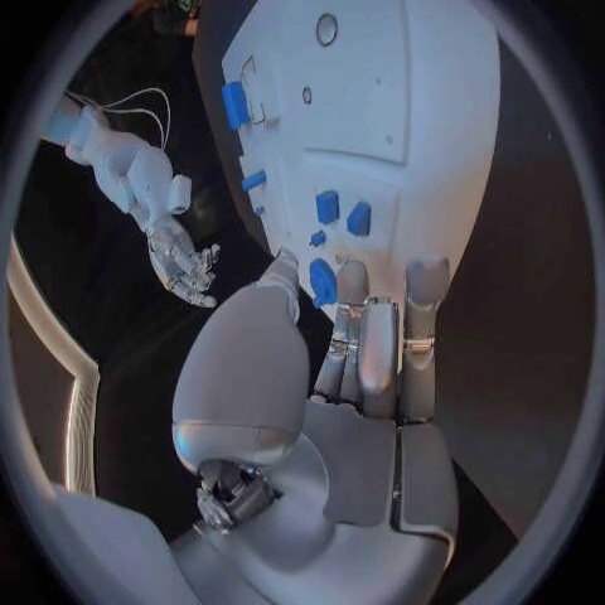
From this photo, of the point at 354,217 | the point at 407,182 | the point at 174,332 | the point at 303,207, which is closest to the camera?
the point at 407,182

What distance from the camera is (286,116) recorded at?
0.144 m

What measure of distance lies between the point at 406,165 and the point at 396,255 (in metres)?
0.059

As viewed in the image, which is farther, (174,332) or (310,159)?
(174,332)

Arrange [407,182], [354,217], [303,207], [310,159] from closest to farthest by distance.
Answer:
[407,182], [354,217], [310,159], [303,207]

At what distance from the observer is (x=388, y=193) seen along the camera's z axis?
0.104m

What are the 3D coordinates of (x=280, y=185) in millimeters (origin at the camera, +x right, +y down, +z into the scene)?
(-33, -135, 222)

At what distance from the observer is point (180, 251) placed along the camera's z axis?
0.227 meters

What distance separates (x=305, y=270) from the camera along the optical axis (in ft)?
0.997

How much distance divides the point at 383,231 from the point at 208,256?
288 millimetres

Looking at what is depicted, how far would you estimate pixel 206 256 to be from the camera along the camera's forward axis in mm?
279

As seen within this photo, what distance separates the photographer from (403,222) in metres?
0.107

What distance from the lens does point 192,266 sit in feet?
0.793

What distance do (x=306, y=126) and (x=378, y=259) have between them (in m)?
0.120

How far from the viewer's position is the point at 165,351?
2.673 feet

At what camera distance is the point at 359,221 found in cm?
12.0

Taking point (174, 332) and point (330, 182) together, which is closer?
point (330, 182)

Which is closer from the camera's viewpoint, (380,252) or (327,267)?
(380,252)

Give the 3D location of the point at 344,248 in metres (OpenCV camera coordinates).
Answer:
(0.045, -0.049, 0.183)

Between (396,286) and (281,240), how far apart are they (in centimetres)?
24.6

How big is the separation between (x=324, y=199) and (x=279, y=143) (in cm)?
11.0

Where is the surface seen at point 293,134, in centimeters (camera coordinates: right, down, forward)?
(-1.1, -14.8, 15.0)

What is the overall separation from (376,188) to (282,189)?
6.02 inches
